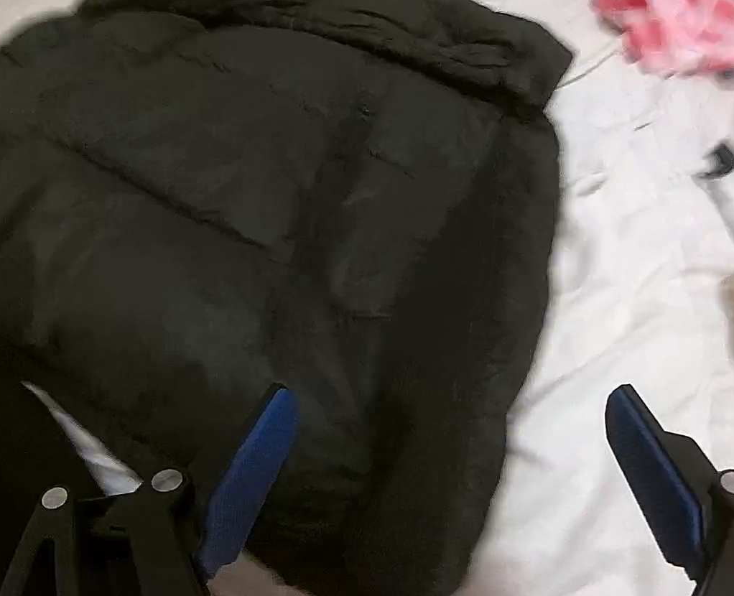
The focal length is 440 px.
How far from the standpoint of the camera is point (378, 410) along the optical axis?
0.18m

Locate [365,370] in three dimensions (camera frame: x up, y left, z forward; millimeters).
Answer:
(-31, 1, 190)

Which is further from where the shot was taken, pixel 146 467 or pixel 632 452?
pixel 146 467

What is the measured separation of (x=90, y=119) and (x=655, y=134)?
50.0 cm

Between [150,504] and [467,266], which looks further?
[467,266]

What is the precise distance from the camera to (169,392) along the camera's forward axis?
6.61 inches

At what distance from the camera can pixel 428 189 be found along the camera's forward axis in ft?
0.77

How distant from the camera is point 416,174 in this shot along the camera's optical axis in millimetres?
239

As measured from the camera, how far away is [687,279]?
0.26 m

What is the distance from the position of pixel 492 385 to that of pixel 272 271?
4.30 inches

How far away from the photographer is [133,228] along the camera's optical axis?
0.19 metres

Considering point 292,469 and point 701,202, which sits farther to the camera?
point 701,202

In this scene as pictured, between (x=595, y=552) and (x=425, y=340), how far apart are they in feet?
0.47

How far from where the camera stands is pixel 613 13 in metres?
0.53

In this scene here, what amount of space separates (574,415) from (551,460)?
2.9 cm

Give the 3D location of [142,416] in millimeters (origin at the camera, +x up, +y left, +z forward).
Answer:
(-51, 97, 167)

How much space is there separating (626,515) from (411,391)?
0.456 feet

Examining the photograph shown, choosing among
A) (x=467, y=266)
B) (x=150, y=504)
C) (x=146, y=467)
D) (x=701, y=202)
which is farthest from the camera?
(x=701, y=202)

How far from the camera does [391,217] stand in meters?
0.23

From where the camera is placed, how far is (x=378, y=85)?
0.861 ft

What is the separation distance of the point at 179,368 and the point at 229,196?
0.291 feet

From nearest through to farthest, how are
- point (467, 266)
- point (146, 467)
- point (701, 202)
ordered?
point (146, 467) < point (467, 266) < point (701, 202)

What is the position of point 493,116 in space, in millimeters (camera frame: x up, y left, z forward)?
(125, -84, 277)
